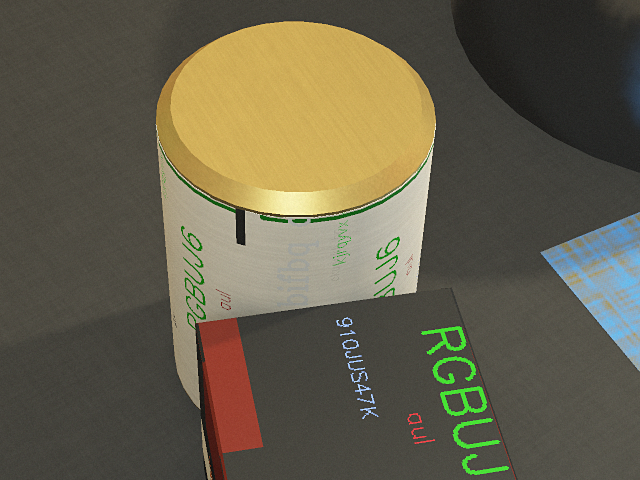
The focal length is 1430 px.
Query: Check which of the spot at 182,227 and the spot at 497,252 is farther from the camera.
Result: the spot at 497,252
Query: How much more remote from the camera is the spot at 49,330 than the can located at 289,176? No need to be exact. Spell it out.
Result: four inches
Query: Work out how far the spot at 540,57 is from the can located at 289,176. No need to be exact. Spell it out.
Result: seven inches
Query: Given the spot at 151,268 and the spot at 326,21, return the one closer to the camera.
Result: the spot at 151,268
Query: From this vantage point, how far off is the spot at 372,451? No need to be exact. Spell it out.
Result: fourteen inches
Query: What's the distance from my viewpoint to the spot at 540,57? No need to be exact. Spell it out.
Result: twenty inches
